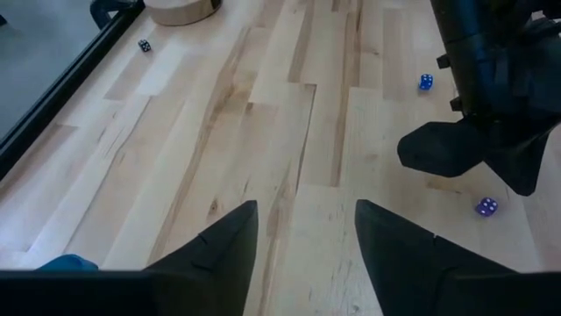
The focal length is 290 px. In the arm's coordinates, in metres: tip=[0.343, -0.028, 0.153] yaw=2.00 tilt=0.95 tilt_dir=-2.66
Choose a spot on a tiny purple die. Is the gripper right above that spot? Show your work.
Tiny purple die: at (487, 206)
Spot straight below the gripper: (310, 289)
Offset right in the image ≈ 0.170 m
Offset up in the image ≈ 0.066 m
Image right, in the arm's axes = (cos(yaw), sin(yaw)) = (cos(2.00), sin(2.00)) = (-0.416, 0.909)
Image up, in the arm's axes = (-sin(yaw), cos(yaw)) = (-0.909, -0.416)
Move = offset right * image right + offset up * image up = 0.170 * (-0.416, 0.909) + 0.066 * (-0.909, -0.416) = (-0.131, 0.127) m
Target = tip + move = (0.343, -0.028) + (-0.131, 0.127) = (0.212, 0.099) m
Length of the move = sqrt((-0.131)^2 + 0.127^2) = 0.182 m
Lined up (within 0.02 m)? 0.182 >= 0.02, so no
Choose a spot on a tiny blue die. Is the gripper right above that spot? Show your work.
Tiny blue die: at (425, 83)
Spot straight below the gripper: (310, 289)
Offset right in the image ≈ 0.161 m
Offset up in the image ≈ 0.239 m
Image right, in the arm's axes = (cos(yaw), sin(yaw)) = (cos(2.00), sin(2.00)) = (-0.416, 0.909)
Image up, in the arm's axes = (-sin(yaw), cos(yaw)) = (-0.909, -0.416)
Move = offset right * image right + offset up * image up = 0.161 * (-0.416, 0.909) + 0.239 * (-0.909, -0.416) = (-0.284, 0.047) m
Target = tip + move = (0.343, -0.028) + (-0.284, 0.047) = (0.059, 0.019) m
Length of the move = sqrt((-0.284)^2 + 0.047^2) = 0.288 m
Lined up (within 0.02 m)? 0.288 >= 0.02, so no
